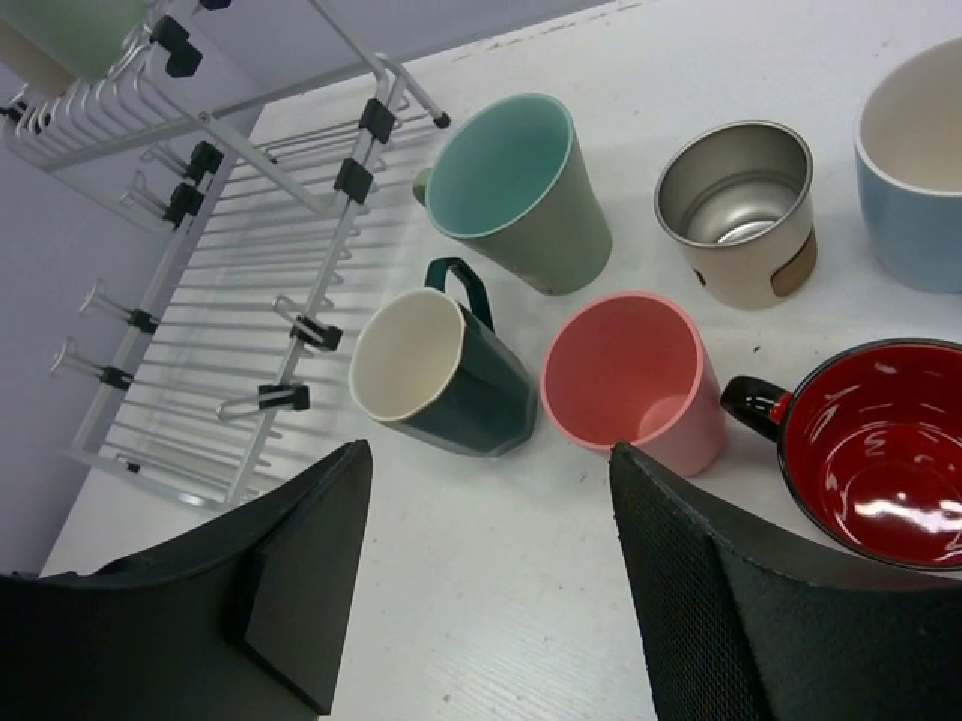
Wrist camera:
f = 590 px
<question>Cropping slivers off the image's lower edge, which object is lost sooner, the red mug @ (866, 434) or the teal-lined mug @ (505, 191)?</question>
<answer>the red mug</answer>
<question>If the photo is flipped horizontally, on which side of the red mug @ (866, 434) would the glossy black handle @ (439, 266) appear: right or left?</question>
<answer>right</answer>
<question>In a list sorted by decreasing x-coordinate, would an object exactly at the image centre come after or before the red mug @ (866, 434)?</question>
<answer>after</answer>
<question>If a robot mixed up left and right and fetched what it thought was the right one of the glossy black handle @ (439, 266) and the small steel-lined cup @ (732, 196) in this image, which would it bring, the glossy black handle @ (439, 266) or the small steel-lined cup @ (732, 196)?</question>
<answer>the glossy black handle</answer>
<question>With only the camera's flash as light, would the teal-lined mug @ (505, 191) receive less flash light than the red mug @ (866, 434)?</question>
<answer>yes</answer>
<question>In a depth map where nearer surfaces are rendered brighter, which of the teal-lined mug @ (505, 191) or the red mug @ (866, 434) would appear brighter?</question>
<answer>the red mug</answer>
